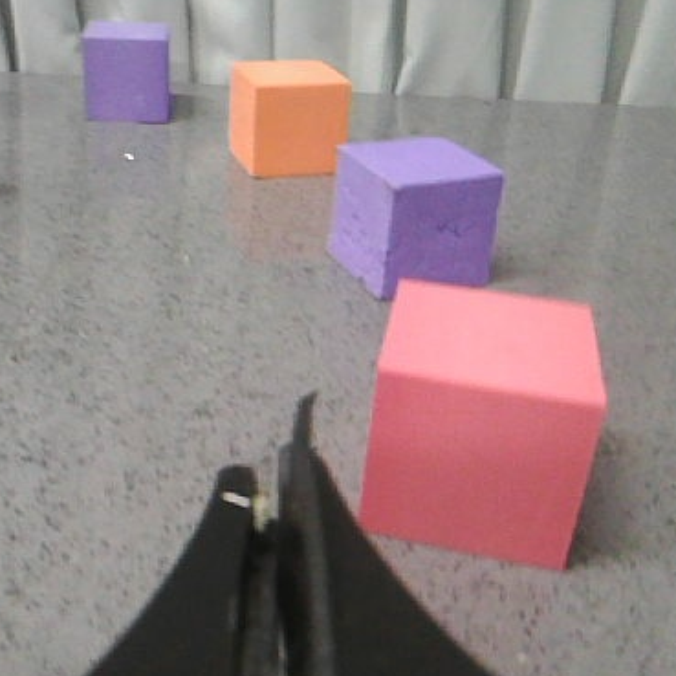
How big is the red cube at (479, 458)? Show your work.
Actual size ≈ 8.1 cm
Endpoints: (463, 550), (508, 294)
Size in the image = √((508 − 463)² + (550 − 294)²) = 260 px
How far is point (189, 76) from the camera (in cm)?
76.7
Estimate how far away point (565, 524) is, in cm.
25.7
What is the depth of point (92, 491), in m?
0.288
